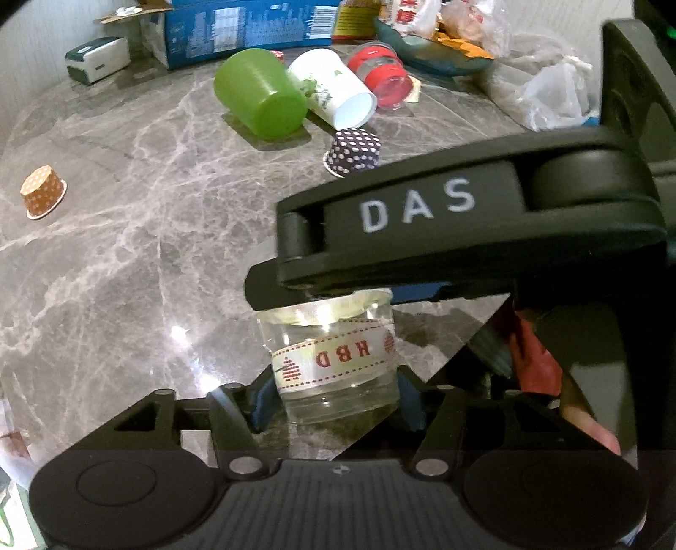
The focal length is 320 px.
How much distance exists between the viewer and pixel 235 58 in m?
0.217

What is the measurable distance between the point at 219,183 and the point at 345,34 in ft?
1.677

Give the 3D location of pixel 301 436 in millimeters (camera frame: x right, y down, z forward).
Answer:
(-19, 70, 152)

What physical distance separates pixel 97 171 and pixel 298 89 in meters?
0.200

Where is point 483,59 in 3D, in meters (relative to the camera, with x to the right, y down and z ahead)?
(0.255, -0.420, 0.384)

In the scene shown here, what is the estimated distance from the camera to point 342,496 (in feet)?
0.168

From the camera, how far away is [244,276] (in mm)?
189

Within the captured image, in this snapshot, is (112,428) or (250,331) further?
(250,331)

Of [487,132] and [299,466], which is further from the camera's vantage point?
[487,132]

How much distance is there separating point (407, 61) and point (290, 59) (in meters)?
0.217

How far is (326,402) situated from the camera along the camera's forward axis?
11.7cm

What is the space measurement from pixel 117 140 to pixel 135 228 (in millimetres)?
146

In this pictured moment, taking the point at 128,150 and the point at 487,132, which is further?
the point at 487,132

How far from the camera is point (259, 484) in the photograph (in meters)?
0.053

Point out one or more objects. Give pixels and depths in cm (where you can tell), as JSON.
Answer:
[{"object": "marble table", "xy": [127, 253], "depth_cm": 18.0}, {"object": "clear plastic cup", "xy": [336, 359]}]

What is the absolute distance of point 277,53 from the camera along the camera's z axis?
32.4 centimetres

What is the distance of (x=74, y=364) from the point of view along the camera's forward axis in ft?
0.453

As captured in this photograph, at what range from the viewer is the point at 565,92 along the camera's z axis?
0.378m
